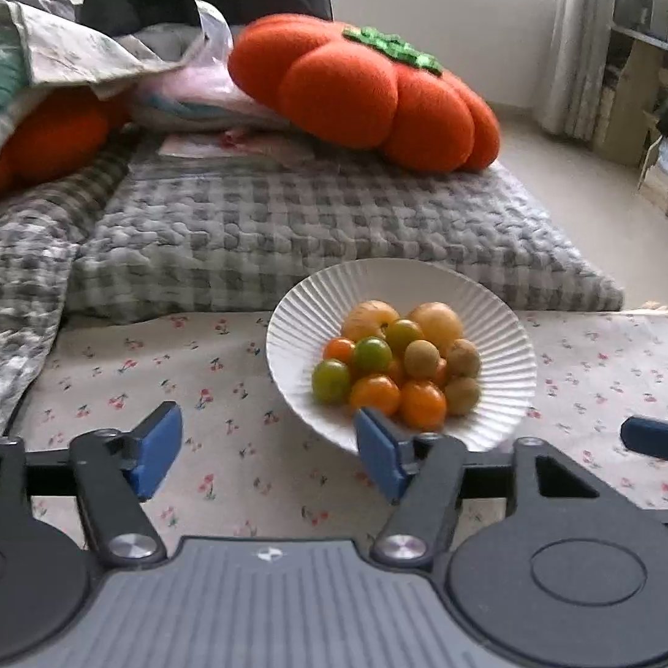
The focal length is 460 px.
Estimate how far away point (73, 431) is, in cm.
33.0
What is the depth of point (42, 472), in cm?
8.6
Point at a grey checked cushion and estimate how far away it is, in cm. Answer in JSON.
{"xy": [189, 236], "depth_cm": 41.4}
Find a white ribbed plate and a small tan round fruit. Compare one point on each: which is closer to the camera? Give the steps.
White ribbed plate: pixel (307, 316), depth ~ 37.4 cm
Small tan round fruit: pixel (420, 360), depth ~ 30.2 cm
Depths: 30.2 < 37.4
Closer to the camera: small tan round fruit
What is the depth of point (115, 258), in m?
0.405
